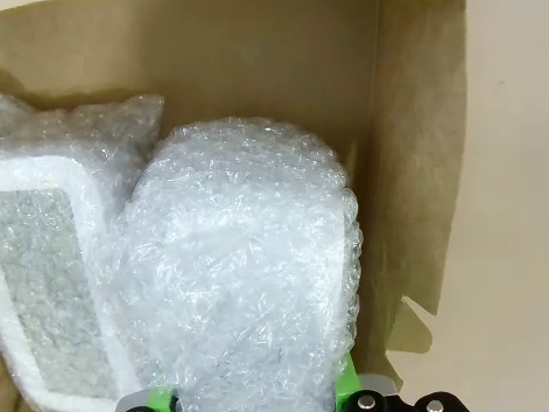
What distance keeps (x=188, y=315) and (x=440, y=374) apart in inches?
8.33

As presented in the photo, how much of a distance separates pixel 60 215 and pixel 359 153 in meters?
0.128

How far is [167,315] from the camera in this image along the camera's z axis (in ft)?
0.362

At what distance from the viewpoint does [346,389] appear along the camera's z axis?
111 mm

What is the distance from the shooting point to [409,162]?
0.442 feet

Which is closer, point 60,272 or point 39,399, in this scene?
point 60,272

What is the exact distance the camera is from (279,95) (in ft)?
0.584

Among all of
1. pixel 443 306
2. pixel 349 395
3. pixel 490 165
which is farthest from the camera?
pixel 443 306

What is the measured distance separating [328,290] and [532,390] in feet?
0.886

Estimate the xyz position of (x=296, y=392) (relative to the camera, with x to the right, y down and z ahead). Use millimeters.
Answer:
(7, 53, 113)

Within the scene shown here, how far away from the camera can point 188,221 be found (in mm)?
111

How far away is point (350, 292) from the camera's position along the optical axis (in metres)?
0.119

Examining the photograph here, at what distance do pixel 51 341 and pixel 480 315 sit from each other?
0.773 ft

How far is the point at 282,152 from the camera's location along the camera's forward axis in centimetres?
12.5

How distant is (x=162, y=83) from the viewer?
0.175 m

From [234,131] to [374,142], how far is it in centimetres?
7.1

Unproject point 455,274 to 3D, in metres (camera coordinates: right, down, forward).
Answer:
(0.101, 0.037, 0.220)

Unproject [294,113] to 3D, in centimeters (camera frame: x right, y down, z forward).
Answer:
(0.9, -4.0, 18.1)

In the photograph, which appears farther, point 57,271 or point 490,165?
point 490,165

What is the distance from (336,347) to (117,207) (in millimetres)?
89

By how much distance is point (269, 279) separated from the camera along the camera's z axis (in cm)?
10.9

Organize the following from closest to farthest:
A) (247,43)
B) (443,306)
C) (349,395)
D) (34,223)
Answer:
(349,395), (34,223), (247,43), (443,306)

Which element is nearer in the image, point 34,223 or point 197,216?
point 197,216
